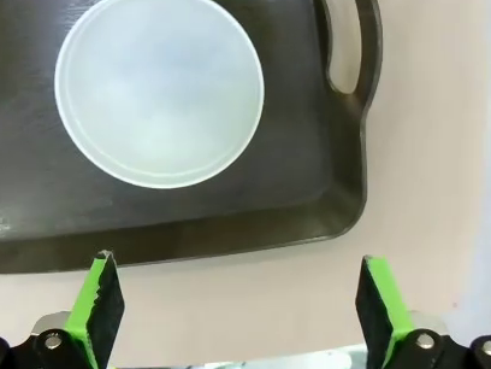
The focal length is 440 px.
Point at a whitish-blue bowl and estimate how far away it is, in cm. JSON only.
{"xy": [159, 86], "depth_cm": 27.4}
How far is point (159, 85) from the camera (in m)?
0.274
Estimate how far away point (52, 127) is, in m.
0.297
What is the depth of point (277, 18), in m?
0.265
